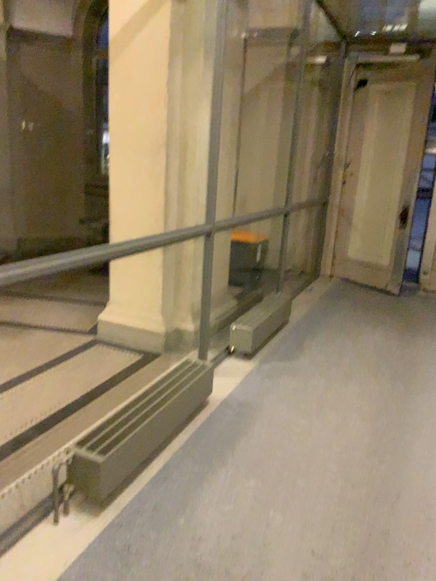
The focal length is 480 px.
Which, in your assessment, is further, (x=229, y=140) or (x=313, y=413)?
(x=229, y=140)

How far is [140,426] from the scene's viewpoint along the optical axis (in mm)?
2508

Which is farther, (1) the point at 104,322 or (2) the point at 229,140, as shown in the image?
(2) the point at 229,140

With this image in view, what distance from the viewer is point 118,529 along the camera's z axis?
219cm

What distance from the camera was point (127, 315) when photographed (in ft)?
13.8

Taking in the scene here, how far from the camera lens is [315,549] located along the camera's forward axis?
215cm

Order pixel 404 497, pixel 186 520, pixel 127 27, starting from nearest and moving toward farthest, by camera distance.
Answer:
pixel 186 520, pixel 404 497, pixel 127 27

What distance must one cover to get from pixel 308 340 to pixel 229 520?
271 centimetres

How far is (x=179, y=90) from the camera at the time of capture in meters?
3.78

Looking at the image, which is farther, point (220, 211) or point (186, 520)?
point (220, 211)

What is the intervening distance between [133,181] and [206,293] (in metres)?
1.18

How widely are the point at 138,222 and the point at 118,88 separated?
3.47ft

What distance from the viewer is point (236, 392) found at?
361 centimetres

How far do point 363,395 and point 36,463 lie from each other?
7.74ft

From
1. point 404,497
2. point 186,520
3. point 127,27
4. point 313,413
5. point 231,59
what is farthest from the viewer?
point 231,59

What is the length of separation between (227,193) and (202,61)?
131 centimetres

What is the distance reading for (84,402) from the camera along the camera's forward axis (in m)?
3.39

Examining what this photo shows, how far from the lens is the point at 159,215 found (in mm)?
4020

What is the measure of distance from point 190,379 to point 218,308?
162 centimetres

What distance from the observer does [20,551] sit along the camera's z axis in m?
2.01

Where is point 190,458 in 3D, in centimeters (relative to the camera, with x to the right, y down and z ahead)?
(-15, 100, 276)

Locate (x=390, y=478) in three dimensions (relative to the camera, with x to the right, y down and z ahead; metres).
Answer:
(0.97, 1.08, 2.68)

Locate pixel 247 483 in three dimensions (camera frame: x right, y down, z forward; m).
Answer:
(0.16, 1.06, 2.57)
